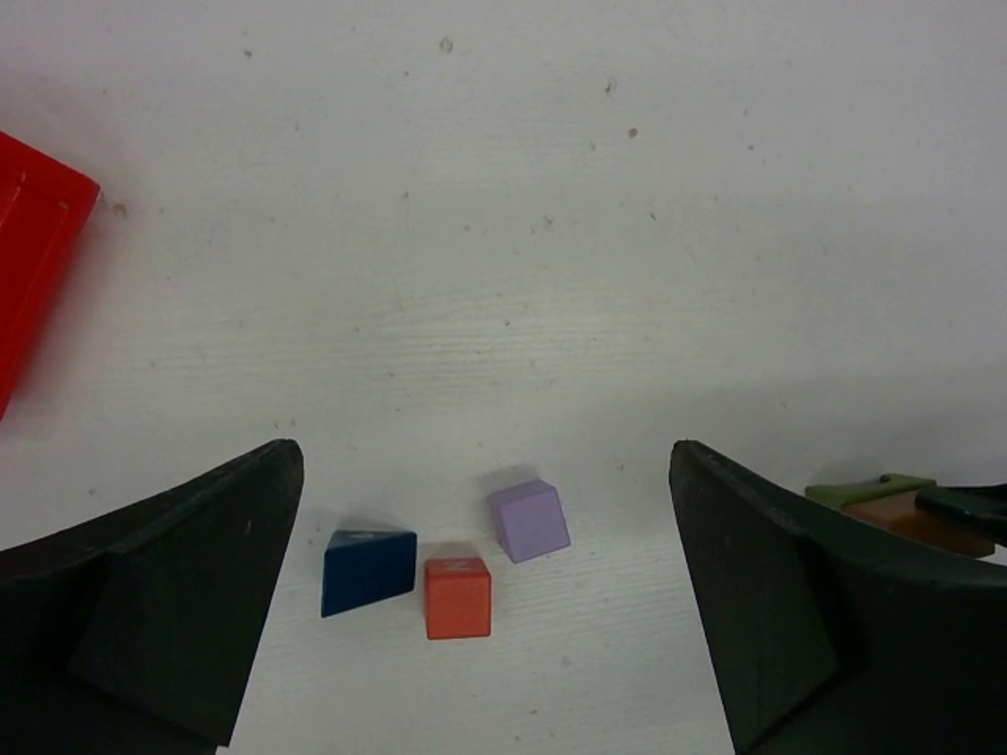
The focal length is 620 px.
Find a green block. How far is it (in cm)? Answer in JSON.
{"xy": [837, 496], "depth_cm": 34.0}
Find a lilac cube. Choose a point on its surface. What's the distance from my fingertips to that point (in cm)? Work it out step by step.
Where the fingertips would meet: pixel (479, 483), depth ≈ 14.8 cm
Lilac cube: pixel (529, 519), depth ≈ 29.1 cm
Ahead = object depth - fingertip depth = 29.1 - 14.8 = 14.3 cm
Right of the fingertips ≈ 1.6 cm
Down from the fingertips ≈ 4.1 cm
Total distance = sqrt(ahead^2 + right^2 + down^2) = sqrt(14.3^2 + 1.6^2 + 4.1^2) = 15.0 cm
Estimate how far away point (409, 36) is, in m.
0.312
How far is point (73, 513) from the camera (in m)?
0.279
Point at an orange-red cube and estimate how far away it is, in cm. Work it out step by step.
Location: (460, 590)
Edge pixels: (427, 599), (490, 599)
Size in pixels = 490 - 427 = 63 px
True size ≈ 2.9 cm
Depth = focal length * true size / size in pixels = 620 * 2.9 / 63 = 28.5 cm
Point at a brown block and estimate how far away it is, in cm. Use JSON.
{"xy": [897, 515], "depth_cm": 31.9}
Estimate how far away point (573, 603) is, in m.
0.325
